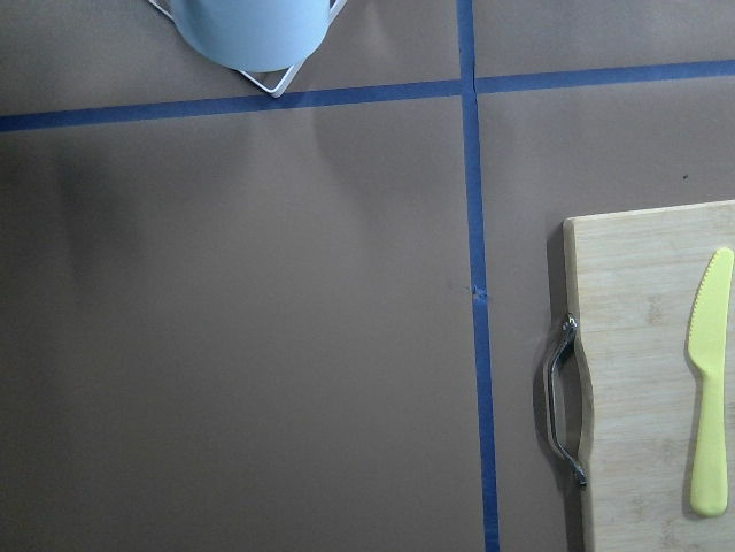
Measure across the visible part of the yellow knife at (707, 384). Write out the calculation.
Actual size ≈ 16.8 cm
Opposite edges: (704, 515), (711, 255)
Apparent size = √((711 - 704)² + (515 - 255)²) = 260 px
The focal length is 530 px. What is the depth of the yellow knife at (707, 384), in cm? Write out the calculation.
Depth = focal length · actual size / apparent size = 530 · 16.8 / 260 = 34.2 cm
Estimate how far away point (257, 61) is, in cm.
24.4
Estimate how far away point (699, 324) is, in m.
0.336
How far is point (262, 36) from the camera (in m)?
0.233
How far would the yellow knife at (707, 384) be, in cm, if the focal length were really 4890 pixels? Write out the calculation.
Depth = focal length · actual size / apparent size = 4890 · 16.8 / 260 = 316.0 cm
